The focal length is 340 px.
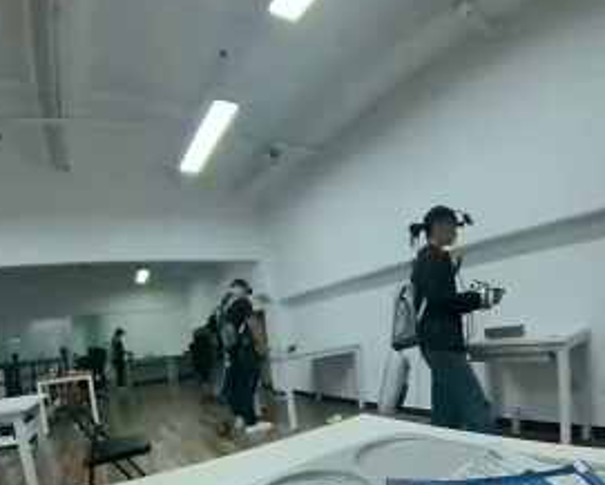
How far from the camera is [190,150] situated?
11.152 ft

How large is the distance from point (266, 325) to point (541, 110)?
464.6 cm

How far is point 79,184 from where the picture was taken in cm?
418.6

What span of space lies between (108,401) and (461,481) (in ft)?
22.219

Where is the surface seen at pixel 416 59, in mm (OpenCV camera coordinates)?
(975, -1688, 2889)

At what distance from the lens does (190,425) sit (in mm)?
3570

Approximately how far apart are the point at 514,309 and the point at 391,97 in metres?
2.340

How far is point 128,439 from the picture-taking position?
182.5 centimetres

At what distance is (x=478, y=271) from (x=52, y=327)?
20.023ft

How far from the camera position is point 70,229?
4.007 m

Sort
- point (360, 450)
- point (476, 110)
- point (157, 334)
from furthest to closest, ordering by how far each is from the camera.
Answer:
point (157, 334) > point (476, 110) > point (360, 450)

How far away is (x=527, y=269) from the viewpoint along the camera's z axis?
2.187m

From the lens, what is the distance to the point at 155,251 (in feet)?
14.822

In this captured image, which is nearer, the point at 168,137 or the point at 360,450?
the point at 360,450

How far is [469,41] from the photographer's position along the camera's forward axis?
8.470 ft

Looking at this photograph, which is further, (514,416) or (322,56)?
(322,56)

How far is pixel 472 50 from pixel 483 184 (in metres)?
1.178

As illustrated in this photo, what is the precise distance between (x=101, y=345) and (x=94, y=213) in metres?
2.423

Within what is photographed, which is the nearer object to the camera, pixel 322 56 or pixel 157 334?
pixel 322 56

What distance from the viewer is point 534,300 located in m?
2.118

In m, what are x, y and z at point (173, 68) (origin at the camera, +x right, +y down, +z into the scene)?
(-1.231, -1.697, 3.133)

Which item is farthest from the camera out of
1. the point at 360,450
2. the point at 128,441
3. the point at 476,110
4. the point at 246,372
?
the point at 246,372

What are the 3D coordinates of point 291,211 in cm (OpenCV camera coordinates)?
(-15.8, -44.6, 486.3)
